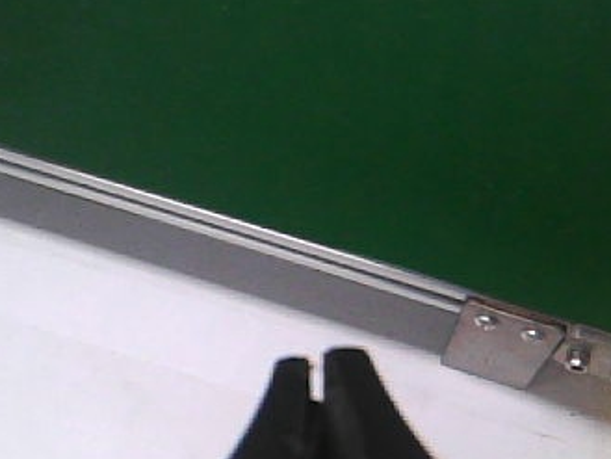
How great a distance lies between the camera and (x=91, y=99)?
331 millimetres

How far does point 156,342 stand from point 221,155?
0.290ft

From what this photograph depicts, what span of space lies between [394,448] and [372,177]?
0.234 meters

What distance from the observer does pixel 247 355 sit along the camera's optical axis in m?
0.364

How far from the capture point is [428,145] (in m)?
0.324

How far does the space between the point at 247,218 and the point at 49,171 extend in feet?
0.240

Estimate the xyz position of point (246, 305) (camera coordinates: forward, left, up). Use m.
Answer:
(0.373, 0.024, -0.031)

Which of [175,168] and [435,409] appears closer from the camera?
[175,168]

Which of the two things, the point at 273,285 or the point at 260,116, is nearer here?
the point at 260,116

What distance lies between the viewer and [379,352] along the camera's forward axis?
36.4 centimetres

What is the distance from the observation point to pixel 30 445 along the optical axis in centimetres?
34.9

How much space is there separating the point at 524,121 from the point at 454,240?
5.5 centimetres

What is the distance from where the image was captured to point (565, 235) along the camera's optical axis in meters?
0.310

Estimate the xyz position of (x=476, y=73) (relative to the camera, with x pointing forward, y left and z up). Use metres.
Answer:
(0.337, -0.064, 0.058)

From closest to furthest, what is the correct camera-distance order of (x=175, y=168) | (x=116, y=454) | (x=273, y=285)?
(x=175, y=168), (x=116, y=454), (x=273, y=285)

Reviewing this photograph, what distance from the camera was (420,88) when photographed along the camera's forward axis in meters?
0.335

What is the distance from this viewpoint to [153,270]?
0.379 meters

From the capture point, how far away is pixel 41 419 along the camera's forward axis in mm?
353

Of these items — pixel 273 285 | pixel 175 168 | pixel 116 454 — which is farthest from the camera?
pixel 273 285

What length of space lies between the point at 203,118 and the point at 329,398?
239mm

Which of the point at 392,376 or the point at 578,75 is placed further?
the point at 392,376

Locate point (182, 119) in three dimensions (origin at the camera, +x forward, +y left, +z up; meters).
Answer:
(0.328, 0.044, 0.040)

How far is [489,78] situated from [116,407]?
0.188m
